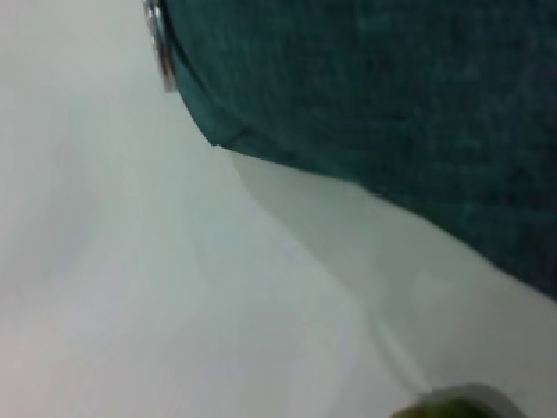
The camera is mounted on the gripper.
- Which has the larger distance to the camera, the surface at (510, 400) or the surface at (89, 140)? Return JSON.
- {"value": "surface at (89, 140)"}
- From this vantage point, how far off is the surface at (453, 371) in millimetres? Return JSON.
- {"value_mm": 218}
- Give me the range from the camera to the surface at (359, 329). Measure in millimetres. Return JSON.
- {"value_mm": 224}
- What distance separates the surface at (121, 163) from the camera in millimetres? Return JSON.
- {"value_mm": 246}
- Now find how far the surface at (6, 343) is from the surface at (510, 400). Measure in millimetres. Return JSON.
- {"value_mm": 137}
